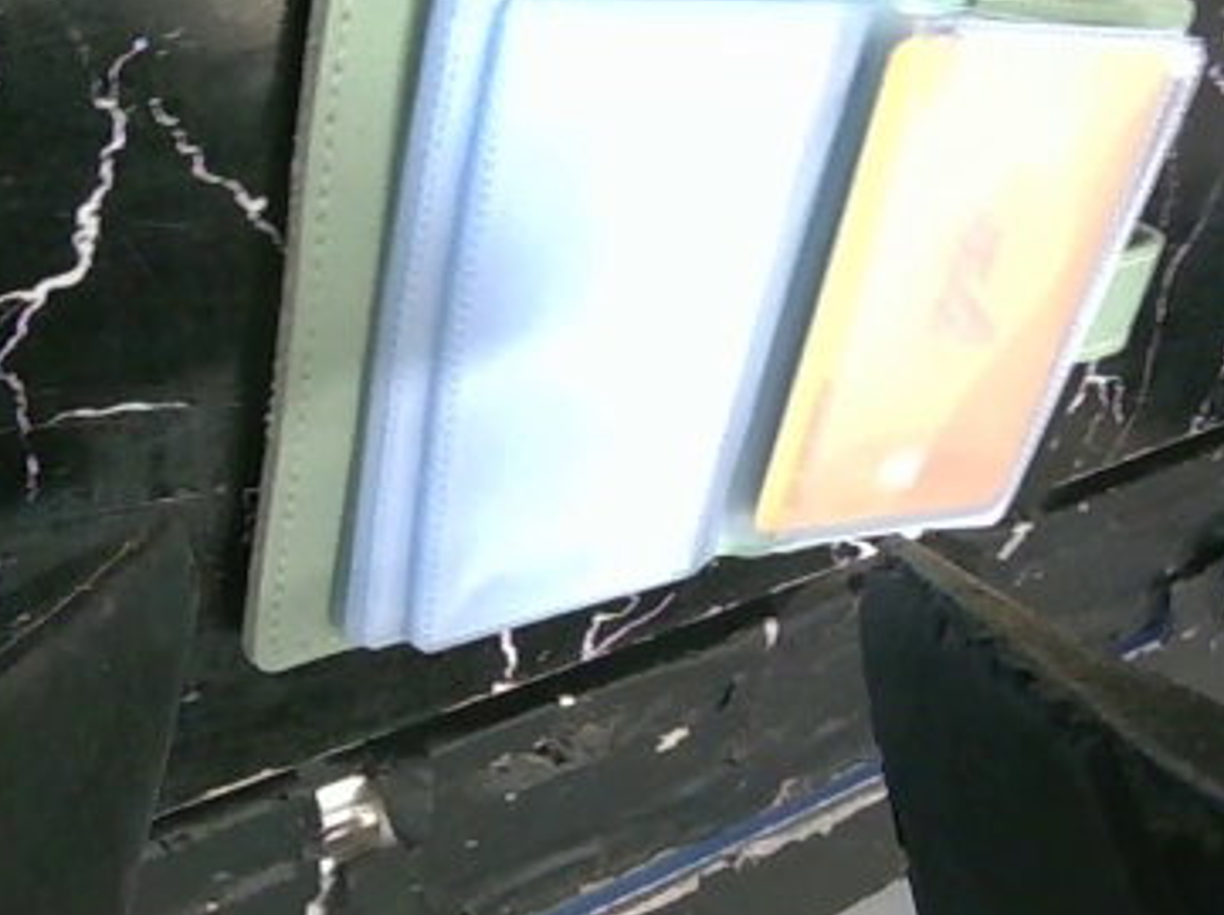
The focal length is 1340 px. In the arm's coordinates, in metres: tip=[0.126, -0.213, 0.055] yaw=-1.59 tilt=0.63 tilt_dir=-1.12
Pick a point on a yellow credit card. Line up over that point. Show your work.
Yellow credit card: pixel (1008, 150)
Spot straight below the gripper: (391, 422)
Error right in the image ≈ 0.104 m
Error up in the image ≈ 0.015 m
Image right, in the arm's axes = (cos(yaw), sin(yaw)) = (cos(-1.59), sin(-1.59)) = (-0.019, -1.000)
Image up, in the arm's axes = (-sin(yaw), cos(yaw)) = (1.000, -0.019)
Move = error right · image right + error up · image up = 0.104 · (-0.019, -1.000) + 0.015 · (1.000, -0.019) = (0.013, -0.104) m
Goal = tip + move = (0.126, -0.213) + (0.013, -0.104) = (0.139, -0.317) m
Length of the move = √(0.013² + (-0.104)²) = 0.105 m
Lined up before the move (within 0.02 m)? 0.105 ≥ 0.02, so no
